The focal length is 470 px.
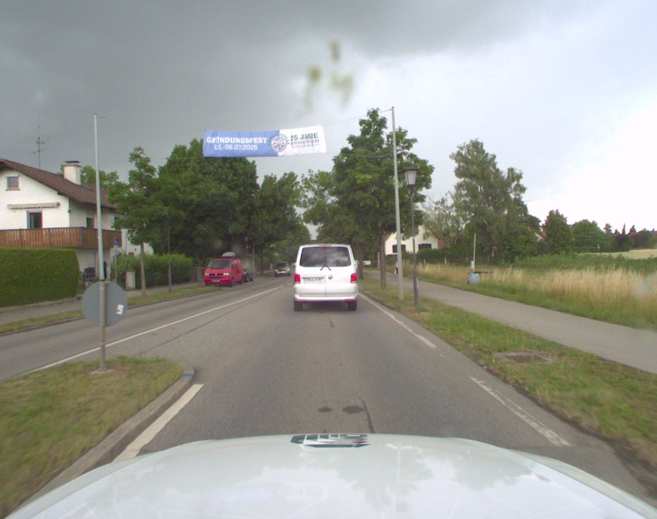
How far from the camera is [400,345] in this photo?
323 inches

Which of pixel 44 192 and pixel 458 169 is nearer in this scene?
pixel 44 192

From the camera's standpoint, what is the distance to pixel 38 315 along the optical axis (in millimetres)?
14951

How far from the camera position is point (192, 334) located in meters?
9.69

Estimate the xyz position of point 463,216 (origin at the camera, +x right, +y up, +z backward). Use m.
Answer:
(18.55, 5.88, -64.81)

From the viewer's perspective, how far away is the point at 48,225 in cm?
3025

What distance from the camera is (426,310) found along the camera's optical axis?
42.4 feet

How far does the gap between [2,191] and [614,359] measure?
35133mm

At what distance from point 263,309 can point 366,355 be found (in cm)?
739

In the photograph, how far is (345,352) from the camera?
24.8 ft

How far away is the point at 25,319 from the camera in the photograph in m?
13.4

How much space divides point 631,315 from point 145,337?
1091 centimetres

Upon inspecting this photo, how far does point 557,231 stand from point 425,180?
5074 cm

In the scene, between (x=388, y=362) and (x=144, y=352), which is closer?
(x=388, y=362)

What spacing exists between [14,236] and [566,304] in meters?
30.7

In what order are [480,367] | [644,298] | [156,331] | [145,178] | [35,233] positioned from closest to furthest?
[480,367] → [156,331] → [644,298] → [145,178] → [35,233]

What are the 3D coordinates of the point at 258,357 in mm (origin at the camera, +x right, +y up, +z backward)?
(-1094, -1495, -7230)

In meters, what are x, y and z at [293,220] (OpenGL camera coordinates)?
(-3.57, 3.87, -47.12)

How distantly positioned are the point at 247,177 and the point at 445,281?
962 inches

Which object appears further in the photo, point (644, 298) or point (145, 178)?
point (145, 178)

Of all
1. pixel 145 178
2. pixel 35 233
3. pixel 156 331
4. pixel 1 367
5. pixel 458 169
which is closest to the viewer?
pixel 1 367

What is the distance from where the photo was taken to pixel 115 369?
597 cm

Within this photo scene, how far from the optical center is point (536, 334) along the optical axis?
8.84 meters
